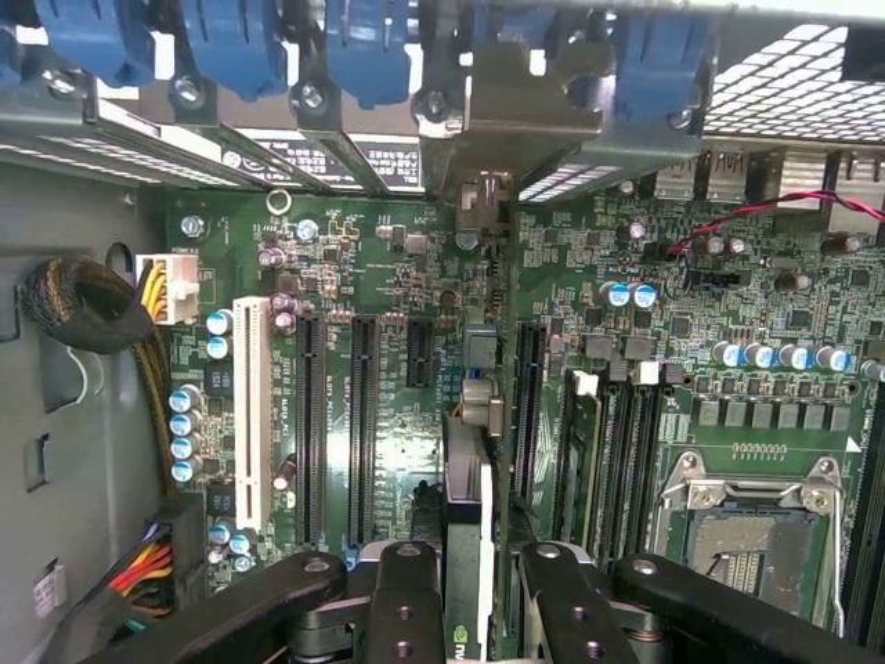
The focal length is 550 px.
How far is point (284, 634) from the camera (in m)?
0.090
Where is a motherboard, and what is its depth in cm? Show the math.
Location: (668, 401)
Edges: (185, 422), (871, 424)
Size in pixels = √((871 − 185)² + (424 − 422)²) = 686 px
Real size ≈ 26.6 cm
Depth = focal length × real size / size in pixels = 550 × 26.6 / 686 = 21.3 cm
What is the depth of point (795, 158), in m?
0.169
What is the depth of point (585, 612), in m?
0.084
